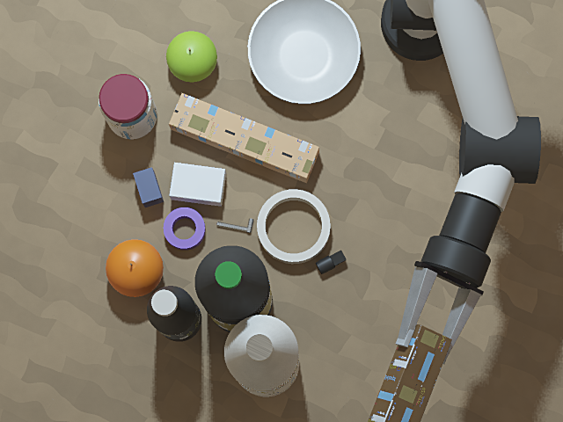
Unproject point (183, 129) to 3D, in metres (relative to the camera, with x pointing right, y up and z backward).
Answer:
(-0.131, 0.109, -2.097)

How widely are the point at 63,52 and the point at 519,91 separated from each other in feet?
2.054

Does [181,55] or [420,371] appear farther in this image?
[181,55]

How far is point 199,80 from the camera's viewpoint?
2.113m

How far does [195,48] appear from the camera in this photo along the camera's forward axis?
2.087m

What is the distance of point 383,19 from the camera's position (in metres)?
2.121

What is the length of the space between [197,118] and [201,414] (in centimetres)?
39.4

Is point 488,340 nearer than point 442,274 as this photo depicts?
No

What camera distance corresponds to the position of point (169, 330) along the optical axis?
194.4cm

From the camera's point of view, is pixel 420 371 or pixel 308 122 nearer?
pixel 420 371

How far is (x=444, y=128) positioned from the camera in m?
2.129

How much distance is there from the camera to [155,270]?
2.047 m

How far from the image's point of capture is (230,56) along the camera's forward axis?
2.150 m

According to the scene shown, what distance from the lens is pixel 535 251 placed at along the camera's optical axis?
6.893 feet

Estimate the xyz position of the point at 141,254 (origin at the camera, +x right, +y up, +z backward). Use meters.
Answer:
(-0.183, -0.057, -2.042)

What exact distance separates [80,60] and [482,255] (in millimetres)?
652

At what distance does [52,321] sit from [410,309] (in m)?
0.523
